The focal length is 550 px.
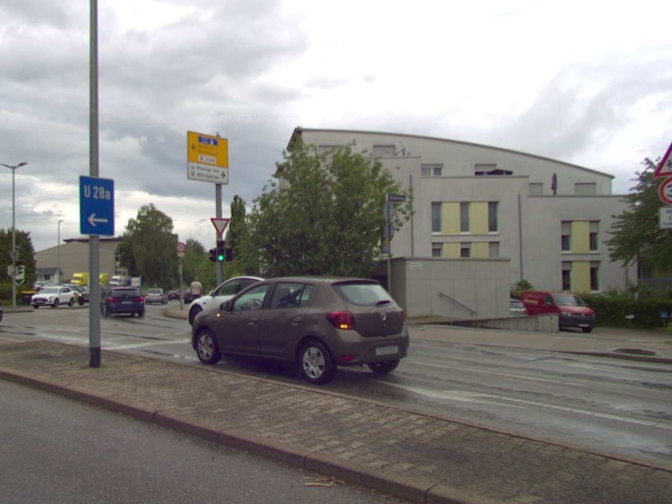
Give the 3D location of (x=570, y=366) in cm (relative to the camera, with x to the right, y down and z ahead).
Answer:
(381, 185, 979)

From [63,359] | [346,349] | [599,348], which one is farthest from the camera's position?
[599,348]

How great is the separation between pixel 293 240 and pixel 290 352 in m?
12.6

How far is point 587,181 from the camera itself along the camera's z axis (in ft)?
148

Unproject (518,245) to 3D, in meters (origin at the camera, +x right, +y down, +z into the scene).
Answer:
(12.47, -0.37, 41.07)

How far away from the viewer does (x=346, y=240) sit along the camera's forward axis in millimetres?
23997

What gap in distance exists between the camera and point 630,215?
35.7m

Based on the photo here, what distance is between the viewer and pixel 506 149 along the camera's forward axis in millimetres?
43695

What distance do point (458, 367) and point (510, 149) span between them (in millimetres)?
36763

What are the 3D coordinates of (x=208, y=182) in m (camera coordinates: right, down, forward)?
(-4.95, -2.63, 21.08)

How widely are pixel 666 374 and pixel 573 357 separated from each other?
81.1 inches

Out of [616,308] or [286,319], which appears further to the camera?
[616,308]

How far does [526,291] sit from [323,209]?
57.2ft

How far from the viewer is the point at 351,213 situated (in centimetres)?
2041

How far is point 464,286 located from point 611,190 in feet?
91.8

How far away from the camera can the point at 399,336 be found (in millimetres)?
7426

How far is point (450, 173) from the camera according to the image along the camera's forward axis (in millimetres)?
42920

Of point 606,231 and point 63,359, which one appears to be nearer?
point 63,359

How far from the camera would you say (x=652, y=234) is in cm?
3623

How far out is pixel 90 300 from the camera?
46.4 meters

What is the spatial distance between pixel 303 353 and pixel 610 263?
3968 cm

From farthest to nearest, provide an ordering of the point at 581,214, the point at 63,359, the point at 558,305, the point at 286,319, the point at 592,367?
the point at 581,214
the point at 558,305
the point at 592,367
the point at 63,359
the point at 286,319
